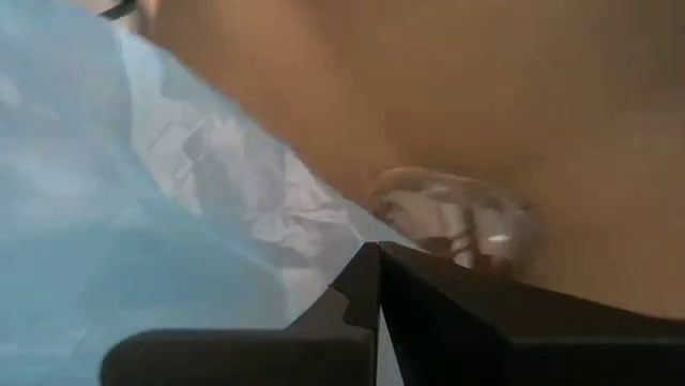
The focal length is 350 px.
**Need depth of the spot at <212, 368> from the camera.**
~3.5 cm

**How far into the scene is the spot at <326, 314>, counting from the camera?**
~5.9 cm

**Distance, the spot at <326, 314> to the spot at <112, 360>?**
~3.2 cm

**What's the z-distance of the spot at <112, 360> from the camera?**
~3.6 cm

